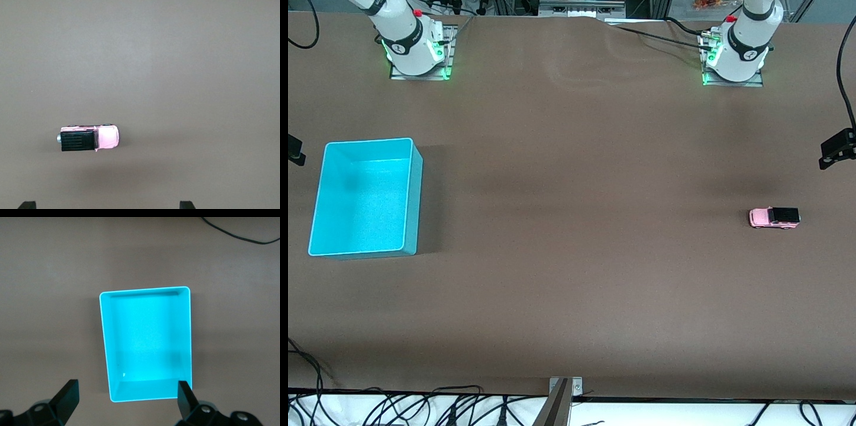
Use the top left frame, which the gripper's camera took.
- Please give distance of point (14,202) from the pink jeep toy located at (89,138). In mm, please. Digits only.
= 257
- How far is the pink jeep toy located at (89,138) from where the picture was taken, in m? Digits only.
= 0.498
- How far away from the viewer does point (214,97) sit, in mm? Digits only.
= 569
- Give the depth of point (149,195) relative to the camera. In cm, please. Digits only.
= 57.4
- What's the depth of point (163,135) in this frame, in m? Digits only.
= 0.566
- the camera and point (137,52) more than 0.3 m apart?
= yes
